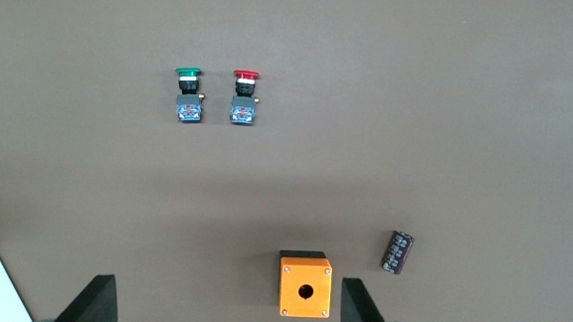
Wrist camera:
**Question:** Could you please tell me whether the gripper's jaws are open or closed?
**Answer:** Wide open

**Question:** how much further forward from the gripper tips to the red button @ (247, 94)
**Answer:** Approximately 423 mm.

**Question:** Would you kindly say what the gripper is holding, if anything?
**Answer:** It isn't holding anything

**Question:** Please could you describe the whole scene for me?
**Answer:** A few electrical parts are spread out on a plain grey surface. Two push-button switches, one green-topped and one red-topped, are near the top left, while an orange and black box with a round hole is near the bottom and a small dark cylinder with pale markings lies to its right. Dark gripper fingers show at the bottom edge.

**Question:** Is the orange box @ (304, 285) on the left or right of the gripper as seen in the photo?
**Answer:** Right.

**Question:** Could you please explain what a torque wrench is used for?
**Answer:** It tightens a bolt or nut to a chosen amount of turning force.

